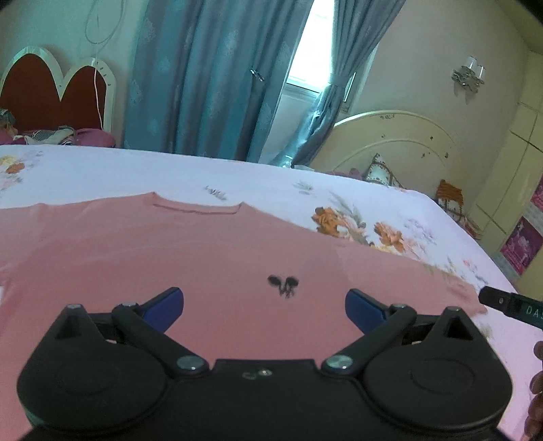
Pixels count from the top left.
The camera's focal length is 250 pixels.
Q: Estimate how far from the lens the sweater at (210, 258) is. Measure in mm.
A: The camera is 344mm from the sweater at (210, 258).
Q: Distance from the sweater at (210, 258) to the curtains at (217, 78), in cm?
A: It comes to 117.5cm.
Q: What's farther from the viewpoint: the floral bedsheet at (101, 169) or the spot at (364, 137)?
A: It would be the spot at (364, 137).
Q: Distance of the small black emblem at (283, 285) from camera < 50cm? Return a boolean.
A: true
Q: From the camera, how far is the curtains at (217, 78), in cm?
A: I'd say 114.0cm.
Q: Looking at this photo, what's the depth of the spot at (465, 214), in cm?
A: Approximately 196.4cm.
